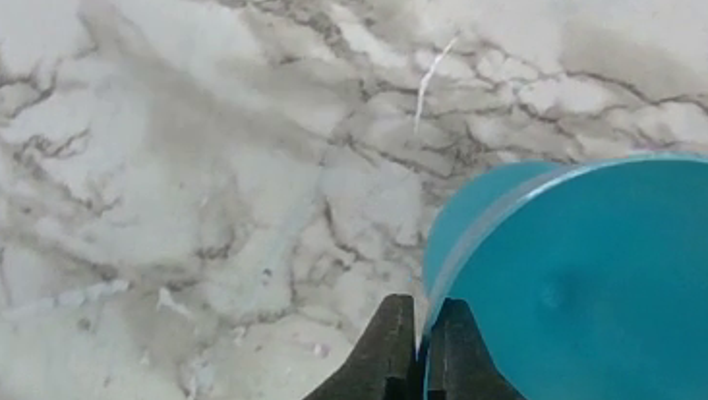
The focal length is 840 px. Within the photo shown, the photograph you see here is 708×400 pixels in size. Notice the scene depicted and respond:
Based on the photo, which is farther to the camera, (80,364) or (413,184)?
(80,364)

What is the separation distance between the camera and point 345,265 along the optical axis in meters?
0.34

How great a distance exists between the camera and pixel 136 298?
0.36 m

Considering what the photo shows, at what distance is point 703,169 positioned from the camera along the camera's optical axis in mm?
148

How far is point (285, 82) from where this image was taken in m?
0.35

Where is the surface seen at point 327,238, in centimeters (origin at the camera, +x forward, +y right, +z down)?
(34.3, -0.9, 1.6)

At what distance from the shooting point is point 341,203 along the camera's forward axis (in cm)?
34.1

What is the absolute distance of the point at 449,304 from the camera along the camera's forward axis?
0.447 ft

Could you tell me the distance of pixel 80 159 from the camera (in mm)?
370

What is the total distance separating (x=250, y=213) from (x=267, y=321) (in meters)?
0.04

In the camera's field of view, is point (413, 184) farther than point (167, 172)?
No

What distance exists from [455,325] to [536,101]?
0.694 feet

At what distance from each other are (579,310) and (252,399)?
20.5 centimetres

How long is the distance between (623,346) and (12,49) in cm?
30.2

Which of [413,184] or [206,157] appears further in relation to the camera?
[206,157]

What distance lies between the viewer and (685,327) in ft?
0.55

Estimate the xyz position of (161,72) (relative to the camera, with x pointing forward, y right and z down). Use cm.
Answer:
(36.1, -7.8, -5.3)

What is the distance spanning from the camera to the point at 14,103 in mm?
378

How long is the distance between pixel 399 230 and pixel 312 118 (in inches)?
2.26

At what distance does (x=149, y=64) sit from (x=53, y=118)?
49 mm

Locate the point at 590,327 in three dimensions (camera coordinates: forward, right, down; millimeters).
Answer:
(176, 51, 28)
